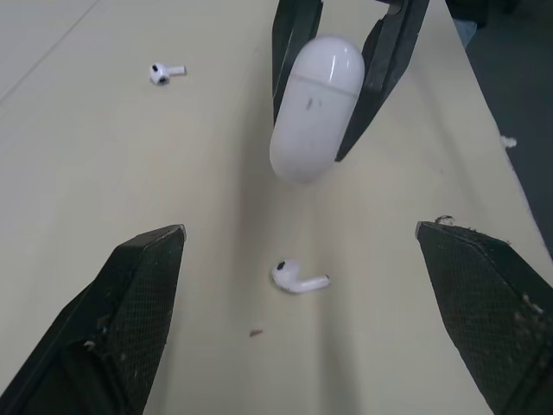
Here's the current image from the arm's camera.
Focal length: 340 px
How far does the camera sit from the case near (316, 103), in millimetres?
88 millimetres
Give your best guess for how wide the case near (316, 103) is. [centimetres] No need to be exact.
2 centimetres
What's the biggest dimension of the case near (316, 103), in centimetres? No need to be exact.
4 centimetres
